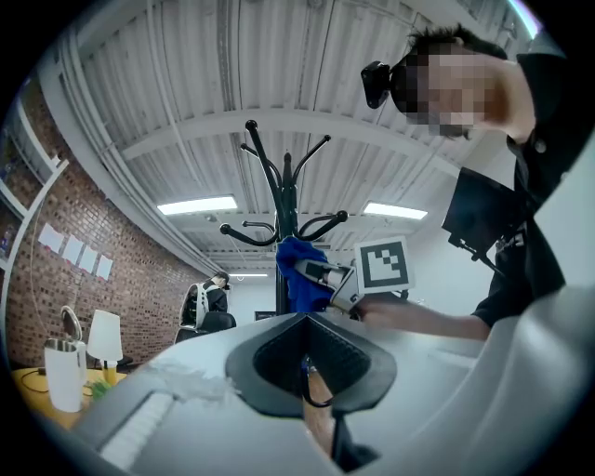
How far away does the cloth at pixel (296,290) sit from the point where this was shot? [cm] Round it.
23 cm.

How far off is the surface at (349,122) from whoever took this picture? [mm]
1102 mm.

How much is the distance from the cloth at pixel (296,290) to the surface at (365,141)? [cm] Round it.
169 cm.

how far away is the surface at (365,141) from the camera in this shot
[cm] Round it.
124 cm.

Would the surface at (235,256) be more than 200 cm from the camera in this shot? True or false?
True.

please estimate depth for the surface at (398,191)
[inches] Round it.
89 in.

